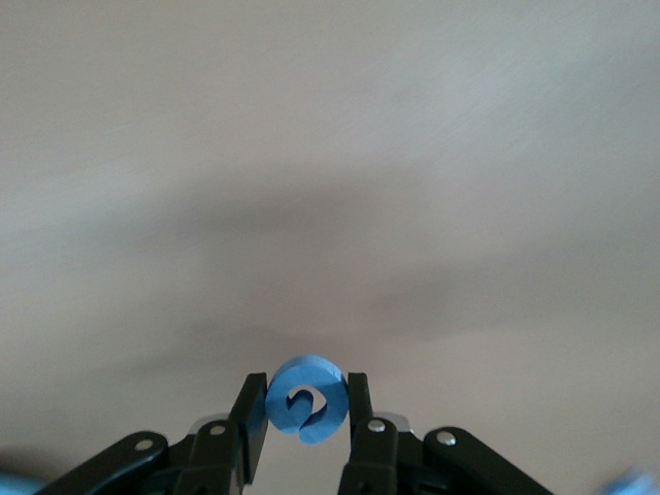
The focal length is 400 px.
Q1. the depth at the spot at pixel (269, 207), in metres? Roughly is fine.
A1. roughly 0.21 metres

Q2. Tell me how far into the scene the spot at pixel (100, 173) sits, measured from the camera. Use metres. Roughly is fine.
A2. roughly 0.21 metres

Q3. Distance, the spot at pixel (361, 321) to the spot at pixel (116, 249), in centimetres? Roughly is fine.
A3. roughly 14 centimetres

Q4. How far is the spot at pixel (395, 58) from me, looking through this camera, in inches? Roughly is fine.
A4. roughly 8 inches

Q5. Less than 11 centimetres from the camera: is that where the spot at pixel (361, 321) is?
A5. no

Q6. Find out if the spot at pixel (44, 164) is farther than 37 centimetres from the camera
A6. no

